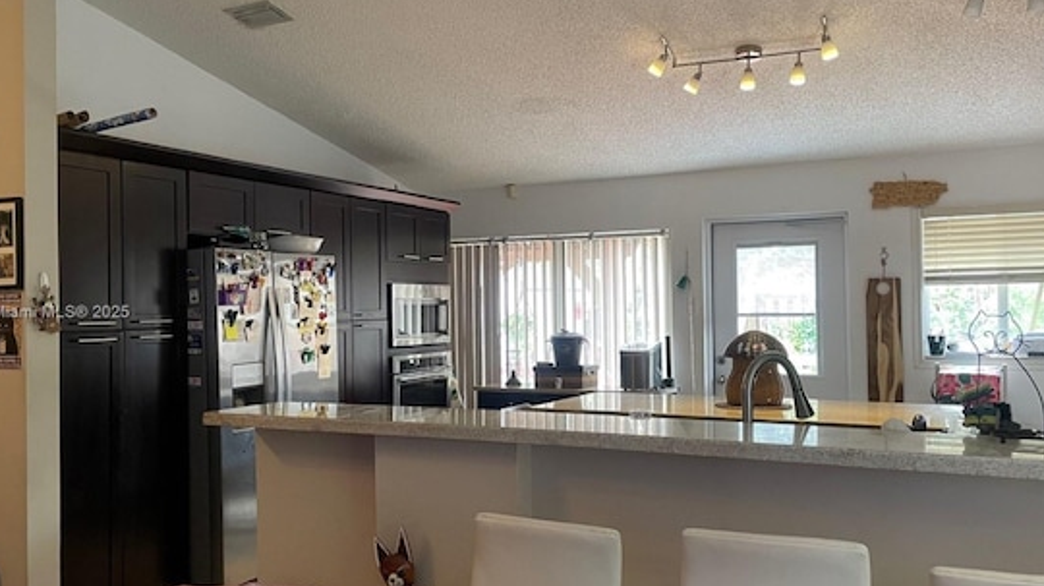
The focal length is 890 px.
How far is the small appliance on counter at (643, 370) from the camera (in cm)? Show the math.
Edges: (640, 345), (640, 391)
Real size ≈ 27.5 cm
Size in the image = 391 - 345 = 46 px
Distance = focal length · real size / size in the image = 890 · 27.5 / 46 = 532.1 cm
